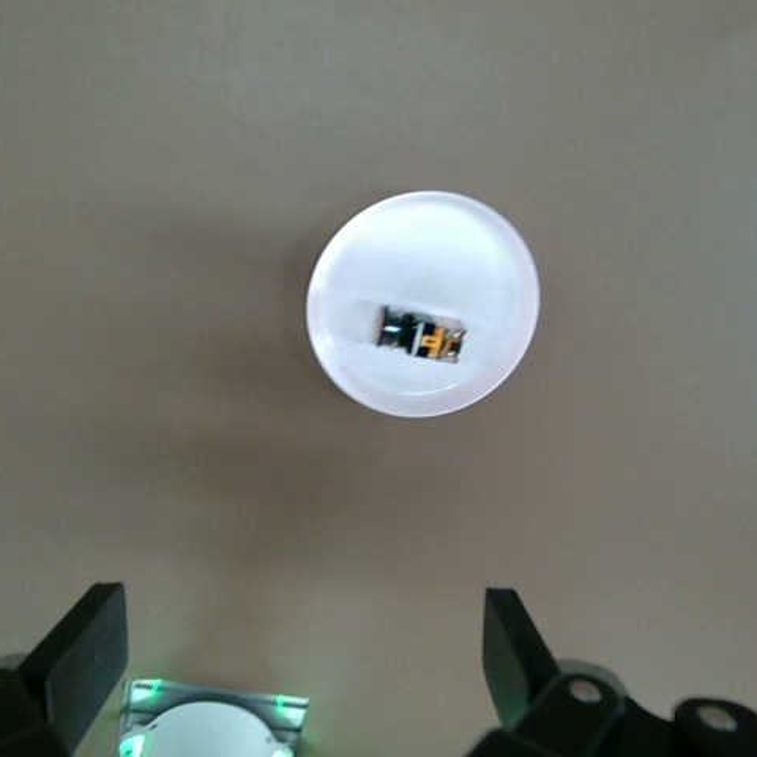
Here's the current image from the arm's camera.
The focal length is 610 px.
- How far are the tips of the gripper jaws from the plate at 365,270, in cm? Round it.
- Roughly 35 centimeters.
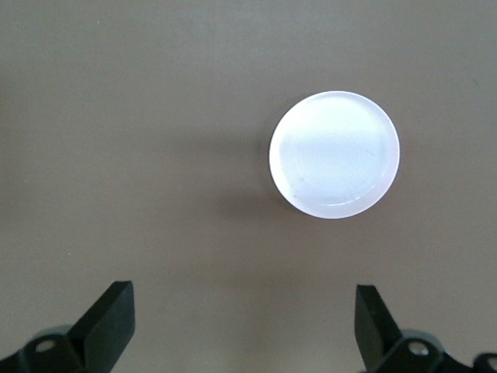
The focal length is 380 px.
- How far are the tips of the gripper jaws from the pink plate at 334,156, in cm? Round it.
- Roughly 40 centimeters.
